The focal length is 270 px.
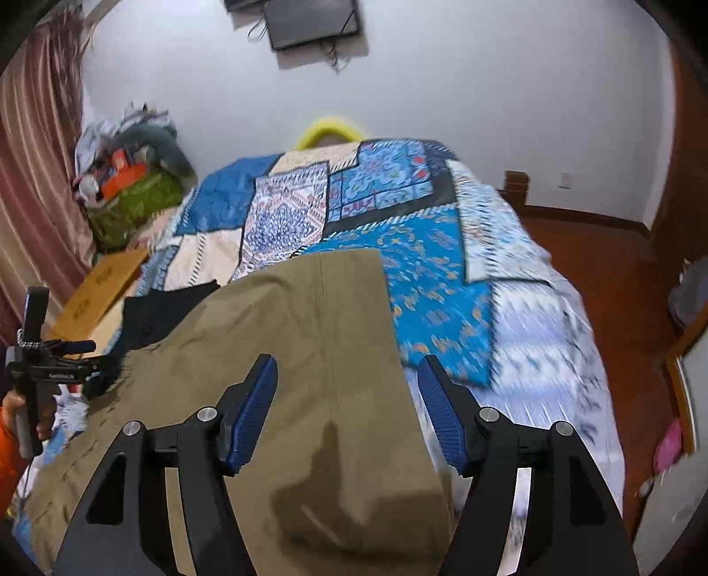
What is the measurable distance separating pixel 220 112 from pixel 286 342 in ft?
4.811

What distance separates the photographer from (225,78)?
0.958 m

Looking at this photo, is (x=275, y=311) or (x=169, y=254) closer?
(x=275, y=311)

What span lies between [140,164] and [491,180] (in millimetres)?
1923

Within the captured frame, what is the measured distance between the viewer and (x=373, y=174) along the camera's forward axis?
1.492 ft

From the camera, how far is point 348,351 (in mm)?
224

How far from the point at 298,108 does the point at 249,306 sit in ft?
4.047

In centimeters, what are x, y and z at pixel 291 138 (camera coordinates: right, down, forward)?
(-27.2, -78.4, 119.7)

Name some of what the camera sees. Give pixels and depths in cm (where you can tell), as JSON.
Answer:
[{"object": "dark screen", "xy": [309, 19]}, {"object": "bed", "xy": [442, 288], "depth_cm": 29.5}, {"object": "striped curtain", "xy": [35, 155]}]

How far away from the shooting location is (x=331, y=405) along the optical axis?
197 millimetres

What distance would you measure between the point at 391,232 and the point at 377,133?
0.999 meters

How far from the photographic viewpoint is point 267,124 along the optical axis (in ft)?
3.765

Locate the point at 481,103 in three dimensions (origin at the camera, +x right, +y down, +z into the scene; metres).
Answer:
(0.620, -0.874, 0.907)

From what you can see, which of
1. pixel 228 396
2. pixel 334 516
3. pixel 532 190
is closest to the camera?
pixel 228 396

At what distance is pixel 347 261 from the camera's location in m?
0.266

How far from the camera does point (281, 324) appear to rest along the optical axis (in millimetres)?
237

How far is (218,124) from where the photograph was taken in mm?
1151

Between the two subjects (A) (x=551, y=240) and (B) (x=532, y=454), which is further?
(A) (x=551, y=240)
